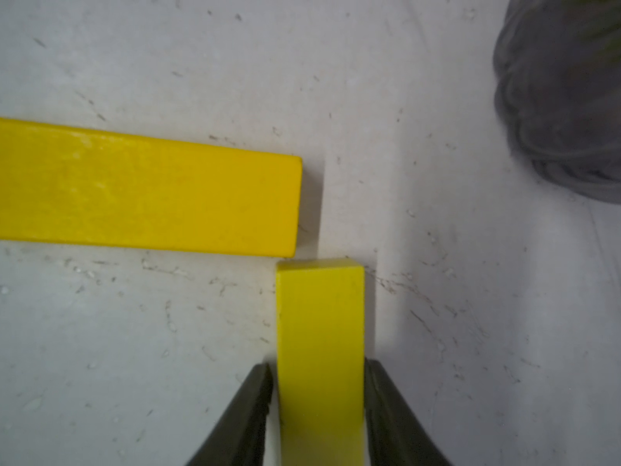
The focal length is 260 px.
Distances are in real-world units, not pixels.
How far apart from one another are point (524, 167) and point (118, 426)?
0.187 meters

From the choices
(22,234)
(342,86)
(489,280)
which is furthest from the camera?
(489,280)

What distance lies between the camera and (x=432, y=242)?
0.364ft

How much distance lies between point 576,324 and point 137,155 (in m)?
0.201

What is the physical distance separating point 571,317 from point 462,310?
0.064 m

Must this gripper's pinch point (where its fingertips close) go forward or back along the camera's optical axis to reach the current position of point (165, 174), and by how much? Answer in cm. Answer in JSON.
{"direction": "back", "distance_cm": 2.1}

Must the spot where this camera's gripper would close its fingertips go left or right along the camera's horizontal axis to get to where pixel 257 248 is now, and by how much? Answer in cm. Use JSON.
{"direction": "left", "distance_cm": 1.9}

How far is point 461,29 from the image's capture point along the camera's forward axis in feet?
0.345

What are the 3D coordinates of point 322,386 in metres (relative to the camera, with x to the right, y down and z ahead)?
(0.004, 0.047, 0.086)

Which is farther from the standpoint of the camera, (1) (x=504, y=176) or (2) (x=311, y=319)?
(1) (x=504, y=176)

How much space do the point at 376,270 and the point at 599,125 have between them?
0.087 meters

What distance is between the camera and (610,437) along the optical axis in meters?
0.141

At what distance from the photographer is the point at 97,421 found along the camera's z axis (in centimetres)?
9.0

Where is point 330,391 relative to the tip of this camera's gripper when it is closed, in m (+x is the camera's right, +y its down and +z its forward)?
(0.004, -0.001, -0.009)

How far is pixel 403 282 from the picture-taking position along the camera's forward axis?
109 mm

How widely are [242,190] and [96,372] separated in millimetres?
76

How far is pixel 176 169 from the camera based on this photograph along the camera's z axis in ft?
0.247

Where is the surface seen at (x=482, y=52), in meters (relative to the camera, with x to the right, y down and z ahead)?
(0.073, -0.071, 0.109)

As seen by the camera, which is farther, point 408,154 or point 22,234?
point 408,154

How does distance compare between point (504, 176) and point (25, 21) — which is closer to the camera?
point (25, 21)

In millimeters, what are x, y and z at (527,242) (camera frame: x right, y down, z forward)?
(101, 4, 120)

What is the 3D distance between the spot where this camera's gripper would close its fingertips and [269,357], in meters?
0.019

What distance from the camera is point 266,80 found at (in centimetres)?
9.1

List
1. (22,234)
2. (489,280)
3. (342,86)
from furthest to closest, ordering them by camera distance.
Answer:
(489,280)
(342,86)
(22,234)

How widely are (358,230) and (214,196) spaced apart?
54mm

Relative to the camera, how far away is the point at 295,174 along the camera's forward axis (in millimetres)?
81

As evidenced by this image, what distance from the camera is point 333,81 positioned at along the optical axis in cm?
9.5
